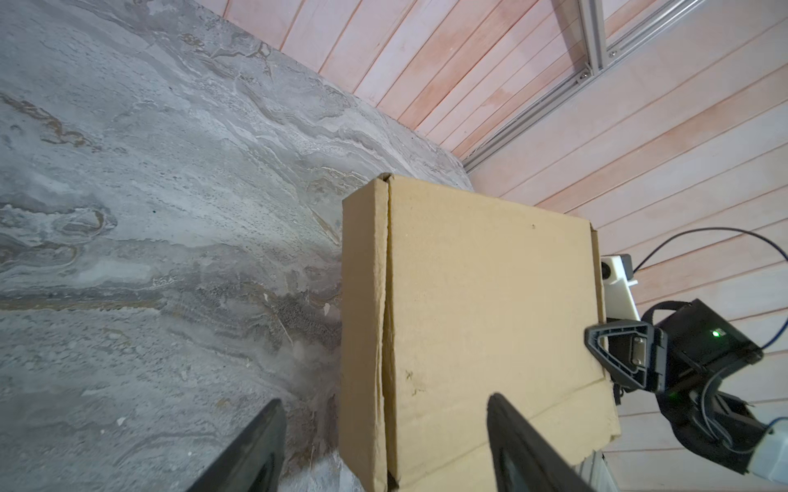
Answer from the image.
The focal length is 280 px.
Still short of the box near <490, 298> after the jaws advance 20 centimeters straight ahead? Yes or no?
no
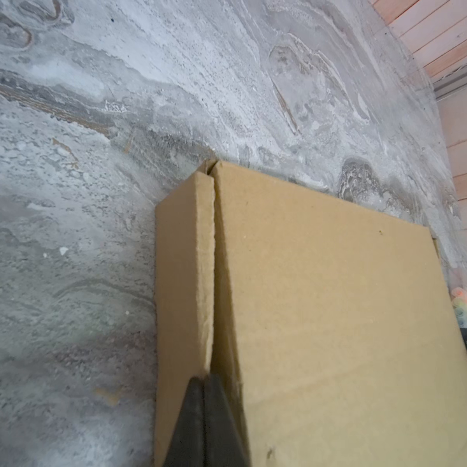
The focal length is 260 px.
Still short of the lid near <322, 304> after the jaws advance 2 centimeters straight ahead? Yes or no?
yes
